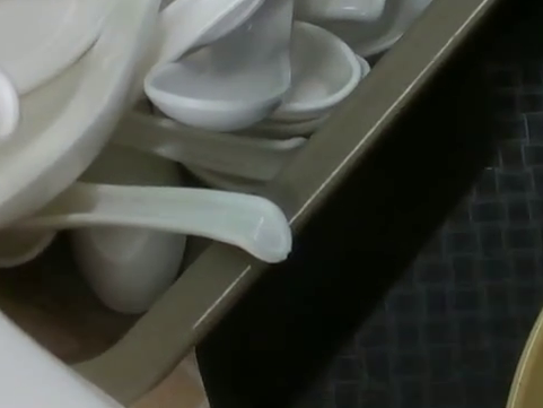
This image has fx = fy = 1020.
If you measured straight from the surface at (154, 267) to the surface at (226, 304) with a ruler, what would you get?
Approx. 7.8 centimetres.
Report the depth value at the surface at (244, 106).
Approx. 29.6 centimetres.
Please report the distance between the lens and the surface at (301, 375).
Approx. 34.5 centimetres.
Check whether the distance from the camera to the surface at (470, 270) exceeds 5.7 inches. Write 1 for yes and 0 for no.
1
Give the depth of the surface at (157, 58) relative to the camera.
Approx. 31.0 centimetres.
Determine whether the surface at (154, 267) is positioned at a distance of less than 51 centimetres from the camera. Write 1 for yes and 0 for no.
1
